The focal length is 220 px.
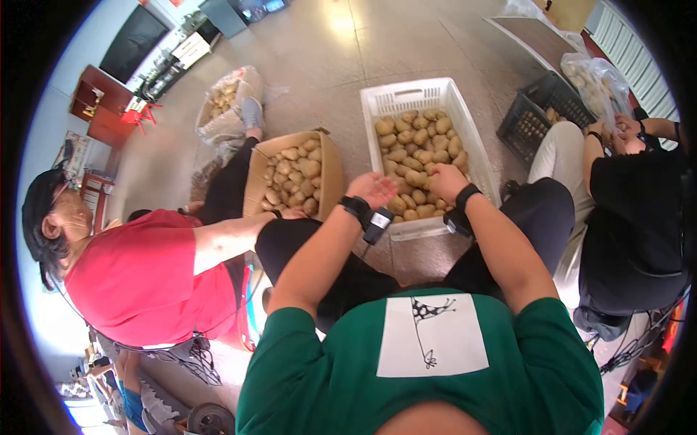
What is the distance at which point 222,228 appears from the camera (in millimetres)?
450

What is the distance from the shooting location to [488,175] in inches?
19.61

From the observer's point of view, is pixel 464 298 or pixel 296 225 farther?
pixel 296 225

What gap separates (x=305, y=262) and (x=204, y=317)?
0.364 meters

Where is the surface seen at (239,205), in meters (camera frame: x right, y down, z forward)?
(-0.418, -0.076, 0.724)

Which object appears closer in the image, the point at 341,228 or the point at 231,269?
the point at 341,228

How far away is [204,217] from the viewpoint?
2.202ft

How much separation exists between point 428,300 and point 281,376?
0.721 ft

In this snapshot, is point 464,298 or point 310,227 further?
point 310,227

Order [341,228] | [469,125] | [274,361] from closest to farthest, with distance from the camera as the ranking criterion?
[274,361], [341,228], [469,125]

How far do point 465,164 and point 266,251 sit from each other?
0.611m

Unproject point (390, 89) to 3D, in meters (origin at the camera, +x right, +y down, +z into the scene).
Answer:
(0.112, -0.447, 0.619)

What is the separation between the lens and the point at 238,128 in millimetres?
1013

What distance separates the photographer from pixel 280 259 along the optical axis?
45.7 cm

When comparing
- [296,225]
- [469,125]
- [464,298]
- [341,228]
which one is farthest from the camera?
[469,125]

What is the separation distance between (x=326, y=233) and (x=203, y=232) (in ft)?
0.940

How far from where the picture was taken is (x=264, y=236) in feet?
1.483

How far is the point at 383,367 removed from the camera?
21.1 centimetres

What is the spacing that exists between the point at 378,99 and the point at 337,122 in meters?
0.337

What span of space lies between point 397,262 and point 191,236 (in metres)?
0.640

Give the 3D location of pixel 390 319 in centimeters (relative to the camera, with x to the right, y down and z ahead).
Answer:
(4.5, 12.3, 27.4)

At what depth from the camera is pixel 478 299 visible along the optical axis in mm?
266

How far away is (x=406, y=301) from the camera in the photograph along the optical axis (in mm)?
303
